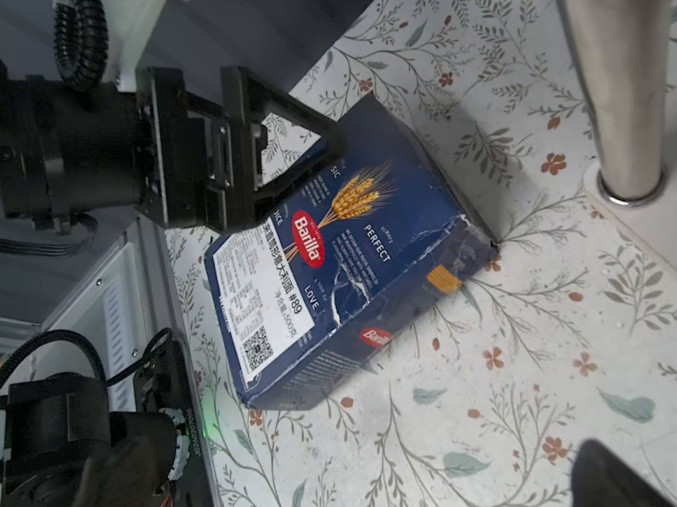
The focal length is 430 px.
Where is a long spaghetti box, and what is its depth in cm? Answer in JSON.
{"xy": [322, 281], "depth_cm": 29.2}
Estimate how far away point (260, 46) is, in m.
0.519
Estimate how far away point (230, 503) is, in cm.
36.3
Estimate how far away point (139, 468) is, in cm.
8.5
